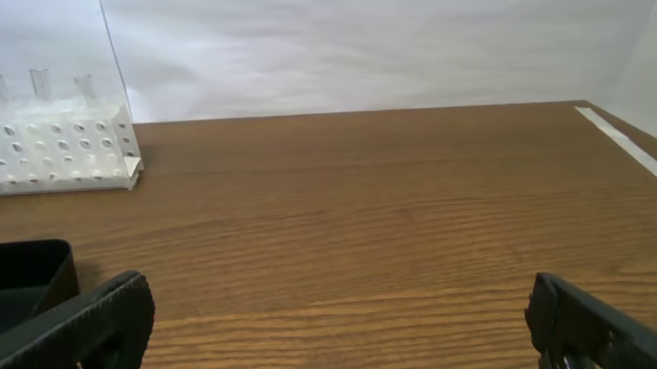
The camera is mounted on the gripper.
Please say distance from gripper finger tip until the rack at (49, 150). Answer in cm. Round it.
=> It's 45 centimetres.
